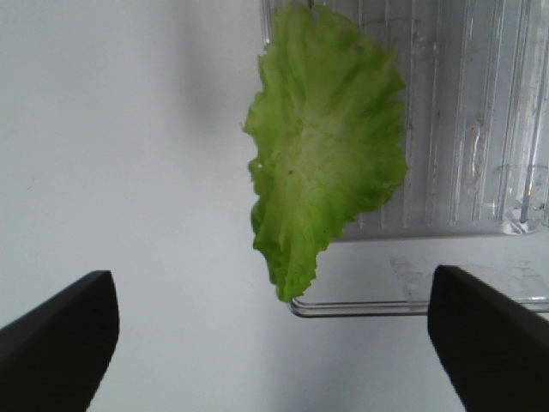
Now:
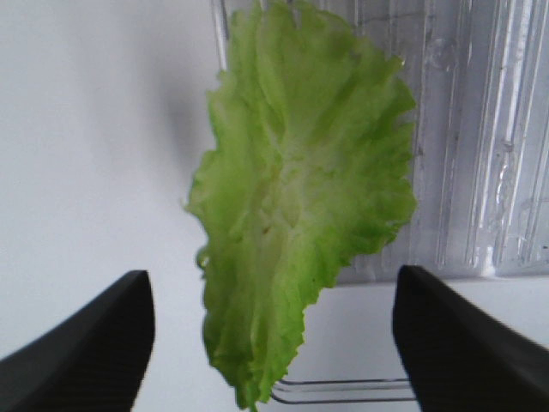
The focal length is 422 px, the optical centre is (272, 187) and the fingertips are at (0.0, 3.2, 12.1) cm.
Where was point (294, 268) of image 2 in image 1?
[310, 214]
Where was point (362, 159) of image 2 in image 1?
[364, 130]
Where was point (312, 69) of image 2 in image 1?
[326, 56]
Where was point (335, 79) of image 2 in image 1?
[344, 65]
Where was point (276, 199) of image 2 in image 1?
[298, 153]
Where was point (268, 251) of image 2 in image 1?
[291, 189]
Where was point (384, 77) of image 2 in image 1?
[381, 65]
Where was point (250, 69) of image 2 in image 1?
[284, 49]
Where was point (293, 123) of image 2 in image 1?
[311, 96]
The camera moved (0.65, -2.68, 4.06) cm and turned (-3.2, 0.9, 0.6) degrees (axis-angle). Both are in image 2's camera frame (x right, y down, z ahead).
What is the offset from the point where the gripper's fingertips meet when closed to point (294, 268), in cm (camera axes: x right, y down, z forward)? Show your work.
In image 1: (310, 214)
Lens distortion: small
With the camera's turn undone = (310, 214) rotated by (3.2, -0.9, -0.6) degrees = (303, 190)
Parallax in y = 190 - 268 = -78 px
Pixels from centre = 190 - 187 = 3 px
Depth = (focal length · move down - pixels from centre · move ahead) / parallax = (422 · (-2.68) - 3 · 4.06) / (-78) = (-1130.96 - 12.18) / (-78) = -1143.14 / (-78) = 14.7 cm
Right of the camera = (x - centre x) · depth / focal length = (294 - 272) · 14.7 / 422 = 0.8 cm
Down from the camera = (y - centre y) · depth / focal length = (268 - 187) · 14.7 / 422 = 2.8 cm
From the fingertips = (right, down, depth) - fingertips = (0.8, 2.8, 14.7) - (0.0, 3.2, 12.1) = (0.8, -0.4, 2.6) cm
Would the fingertips close on that exact spot? no
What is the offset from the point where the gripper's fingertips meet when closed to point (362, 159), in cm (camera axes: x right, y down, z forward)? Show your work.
In image 1: (364, 130)
Lens distortion: small
With the camera's turn undone = (364, 130) rotated by (3.2, -0.9, -0.6) degrees = (357, 105)
Parallax in y = 105 - 159 = -54 px
Pixels from centre = 105 - 187 = -82 px
Depth = (focal length · move down - pixels from centre · move ahead) / parallax = (422 · (-2.68) - (-82) · 4.06) / (-54) = (-1130.96 - (-332.92)) / (-54) = -798.04 / (-54) = 14.8 cm
Right of the camera = (x - centre x) · depth / focal length = (362 - 272) · 14.8 / 422 = 3.2 cm
Down from the camera = (y - centre y) · depth / focal length = (159 - 187) · 14.8 / 422 = -1.0 cm
From the fingertips = (right, down, depth) - fingertips = (3.2, -1.0, 14.8) - (0.0, 3.2, 12.1) = (3.2, -4.2, 2.7) cm
Would the fingertips close on that exact spot? no
